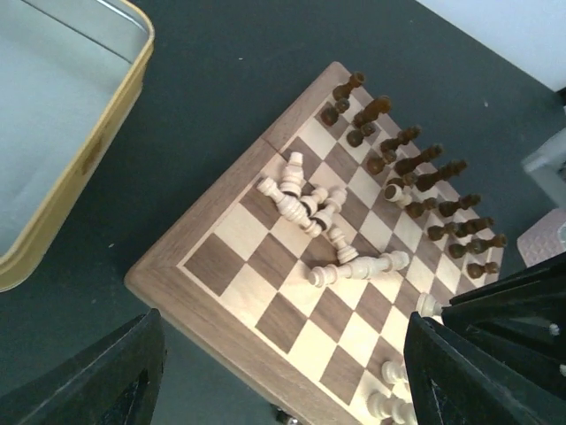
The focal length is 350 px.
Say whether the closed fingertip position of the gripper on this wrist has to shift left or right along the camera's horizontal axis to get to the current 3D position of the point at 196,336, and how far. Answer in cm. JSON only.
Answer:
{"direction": "left", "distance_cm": 5.4}

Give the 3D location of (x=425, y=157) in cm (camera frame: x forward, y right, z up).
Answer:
(32.1, 13.1, 5.3)

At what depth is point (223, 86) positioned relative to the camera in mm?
302

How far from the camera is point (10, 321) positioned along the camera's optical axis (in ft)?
0.609

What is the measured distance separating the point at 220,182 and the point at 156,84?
0.331 ft

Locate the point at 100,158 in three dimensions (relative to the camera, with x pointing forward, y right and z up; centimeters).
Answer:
(22.9, -12.3, 3.8)

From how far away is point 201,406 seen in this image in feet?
0.716

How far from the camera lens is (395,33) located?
474 mm

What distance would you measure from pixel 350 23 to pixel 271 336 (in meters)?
0.385

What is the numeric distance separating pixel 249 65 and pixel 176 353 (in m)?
0.254

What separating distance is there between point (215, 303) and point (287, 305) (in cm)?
5.3

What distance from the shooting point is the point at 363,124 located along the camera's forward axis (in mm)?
333

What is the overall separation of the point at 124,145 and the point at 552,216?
1.892ft

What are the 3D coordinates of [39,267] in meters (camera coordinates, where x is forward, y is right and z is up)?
(0.199, -0.142, -0.031)

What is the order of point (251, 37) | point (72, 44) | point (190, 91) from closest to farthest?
point (72, 44), point (190, 91), point (251, 37)

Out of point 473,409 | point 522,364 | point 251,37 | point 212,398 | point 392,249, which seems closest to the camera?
point 473,409

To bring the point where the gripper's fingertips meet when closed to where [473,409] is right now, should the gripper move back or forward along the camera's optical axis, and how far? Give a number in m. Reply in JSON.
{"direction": "back", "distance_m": 0.033}

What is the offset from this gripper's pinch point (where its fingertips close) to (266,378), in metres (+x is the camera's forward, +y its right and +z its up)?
(0.125, -0.012, -0.071)

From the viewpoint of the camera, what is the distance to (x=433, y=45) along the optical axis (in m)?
0.520

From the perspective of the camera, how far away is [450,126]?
47.1cm

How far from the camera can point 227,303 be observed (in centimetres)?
22.2

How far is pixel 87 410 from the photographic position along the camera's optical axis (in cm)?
6.0

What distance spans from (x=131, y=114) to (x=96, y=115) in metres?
0.024

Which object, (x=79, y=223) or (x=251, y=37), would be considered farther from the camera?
(x=251, y=37)

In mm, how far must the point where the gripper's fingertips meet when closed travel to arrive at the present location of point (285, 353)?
149

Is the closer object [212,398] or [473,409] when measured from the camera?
[473,409]

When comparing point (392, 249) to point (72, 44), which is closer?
point (72, 44)
